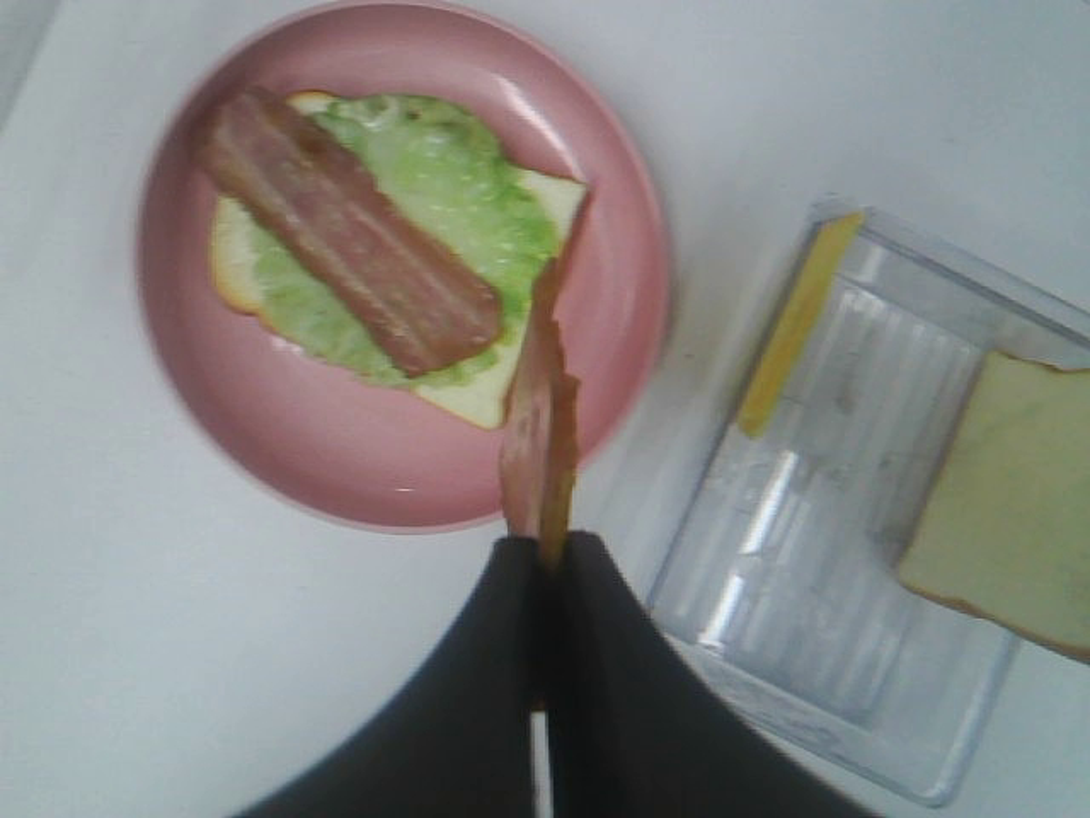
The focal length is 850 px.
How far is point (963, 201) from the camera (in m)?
0.37
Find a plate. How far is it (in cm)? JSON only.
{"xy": [368, 455], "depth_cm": 34.8}
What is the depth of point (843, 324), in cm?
36.9
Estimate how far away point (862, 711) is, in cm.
36.9
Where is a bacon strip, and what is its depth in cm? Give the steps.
Pixel: (426, 307)
Edge pixels: (223, 105), (471, 353)
Size in pixels = sqrt((471 - 223)^2 + (353 - 105)^2) = 351 px
Real size ≈ 13.2 cm
Depth = focal length * real size / size in pixels = 850 * 13.2 / 351 = 32.0 cm
